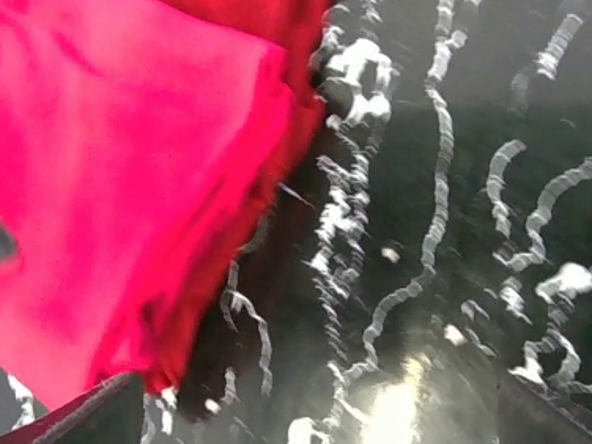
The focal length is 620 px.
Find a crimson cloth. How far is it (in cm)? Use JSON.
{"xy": [103, 122], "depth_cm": 32.2}
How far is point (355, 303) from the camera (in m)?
0.30
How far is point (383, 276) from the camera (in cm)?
29.3
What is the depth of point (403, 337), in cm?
28.5
